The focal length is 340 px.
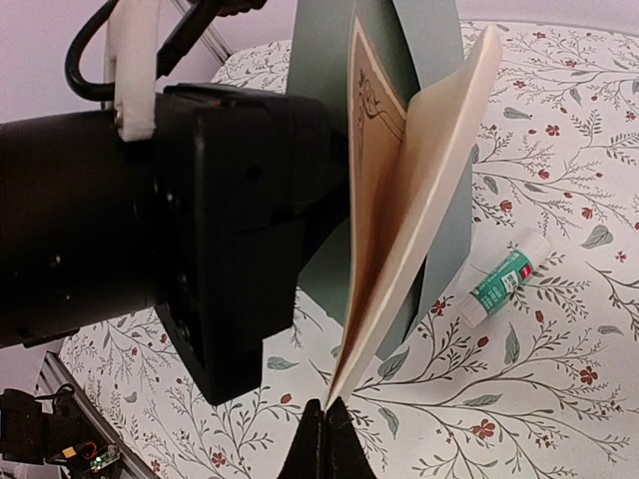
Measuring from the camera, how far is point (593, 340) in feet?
0.624

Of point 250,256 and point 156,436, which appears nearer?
point 250,256

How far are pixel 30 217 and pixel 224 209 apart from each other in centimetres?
4.1

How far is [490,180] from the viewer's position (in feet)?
0.944

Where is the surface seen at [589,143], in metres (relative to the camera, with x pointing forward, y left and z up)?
(0.257, -0.268, 0.094)

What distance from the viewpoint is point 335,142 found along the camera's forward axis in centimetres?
11.0

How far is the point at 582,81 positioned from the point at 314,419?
17.33 inches

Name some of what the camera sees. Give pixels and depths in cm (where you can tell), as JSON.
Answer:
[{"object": "glue stick", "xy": [504, 279], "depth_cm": 21.9}, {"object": "folded letter", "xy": [429, 170]}, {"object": "vertical envelope", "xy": [319, 60], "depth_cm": 10.3}]

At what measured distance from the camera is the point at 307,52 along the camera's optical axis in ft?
0.327

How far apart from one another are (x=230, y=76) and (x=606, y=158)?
630 mm

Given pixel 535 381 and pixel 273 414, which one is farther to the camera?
pixel 273 414

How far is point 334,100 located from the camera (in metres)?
0.114

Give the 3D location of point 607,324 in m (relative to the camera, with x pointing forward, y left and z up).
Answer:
(0.190, -0.219, -0.067)

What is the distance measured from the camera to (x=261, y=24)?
0.593 metres

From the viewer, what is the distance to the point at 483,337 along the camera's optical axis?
23.1 centimetres

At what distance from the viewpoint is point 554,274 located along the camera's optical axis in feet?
0.743

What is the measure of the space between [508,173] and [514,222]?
5.3 cm

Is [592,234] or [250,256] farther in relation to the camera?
[592,234]
